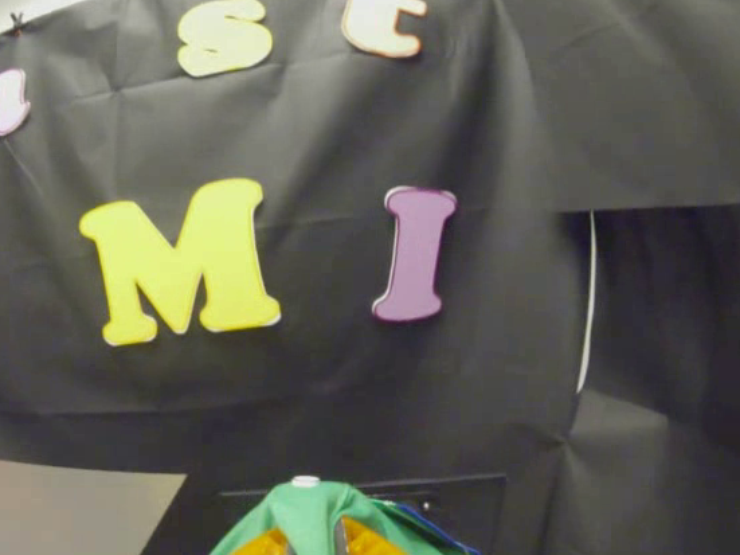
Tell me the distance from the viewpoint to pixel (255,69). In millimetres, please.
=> About 748 mm.
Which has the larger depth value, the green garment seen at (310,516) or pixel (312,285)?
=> Pixel (312,285).
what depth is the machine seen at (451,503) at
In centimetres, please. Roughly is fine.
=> About 46 cm.
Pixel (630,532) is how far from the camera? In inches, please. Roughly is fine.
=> About 24 in.
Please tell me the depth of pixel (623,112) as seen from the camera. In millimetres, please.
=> About 586 mm.
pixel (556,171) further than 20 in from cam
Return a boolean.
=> True
